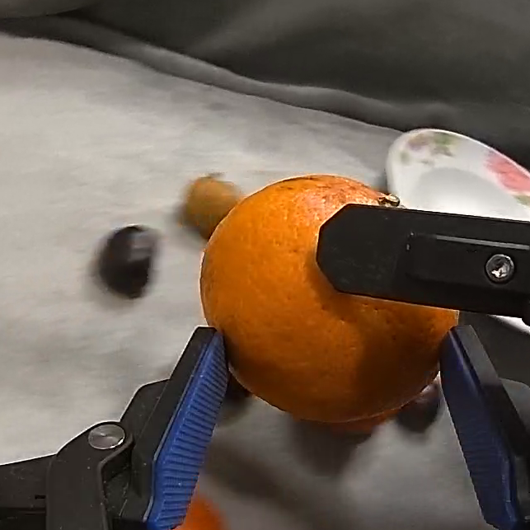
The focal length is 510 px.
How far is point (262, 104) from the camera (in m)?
0.338
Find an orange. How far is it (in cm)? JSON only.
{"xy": [319, 352], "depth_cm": 10.7}
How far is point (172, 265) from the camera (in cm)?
21.5
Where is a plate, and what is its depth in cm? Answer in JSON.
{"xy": [438, 170], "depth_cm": 34.7}
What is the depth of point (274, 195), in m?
0.125
